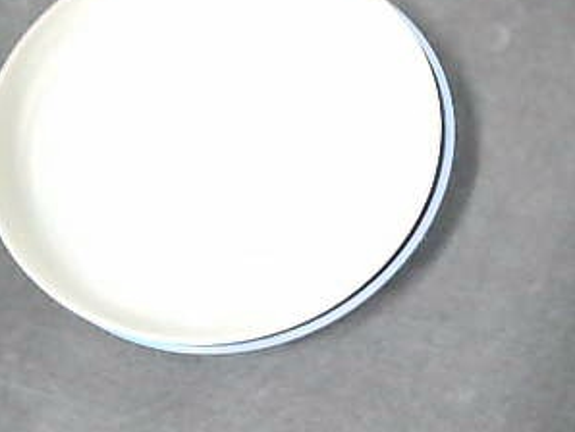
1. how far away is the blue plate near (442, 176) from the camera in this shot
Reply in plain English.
The range from the camera to the blue plate near (442, 176) is 37.3 cm.
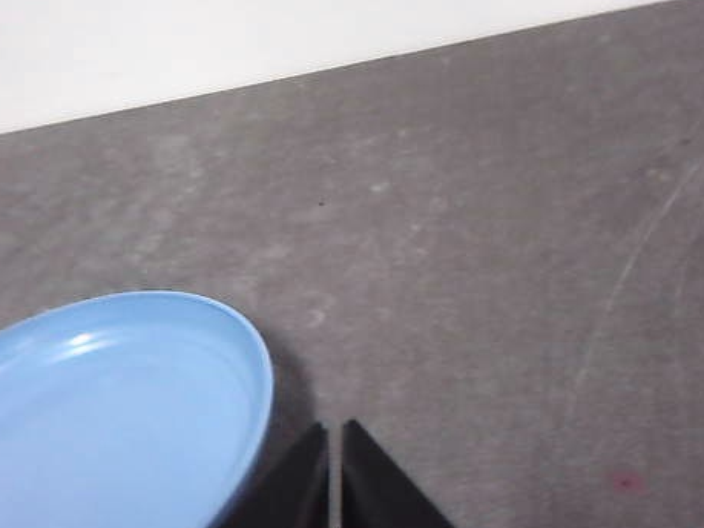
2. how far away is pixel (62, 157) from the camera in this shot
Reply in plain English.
The range from the camera to pixel (62, 157) is 65.3 cm.
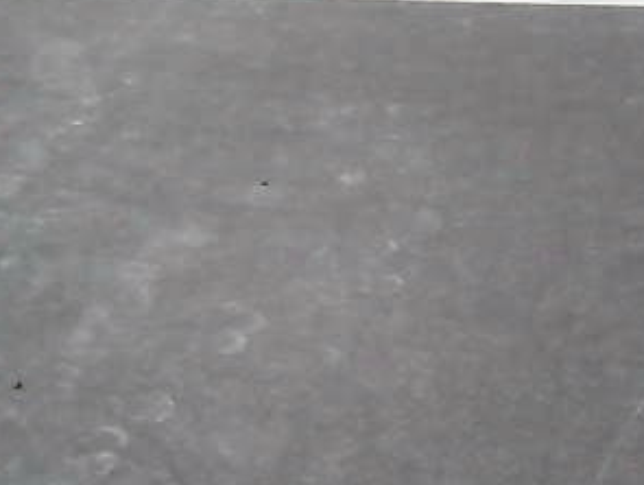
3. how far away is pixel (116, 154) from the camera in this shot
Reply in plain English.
The range from the camera to pixel (116, 154) is 49.0 cm.
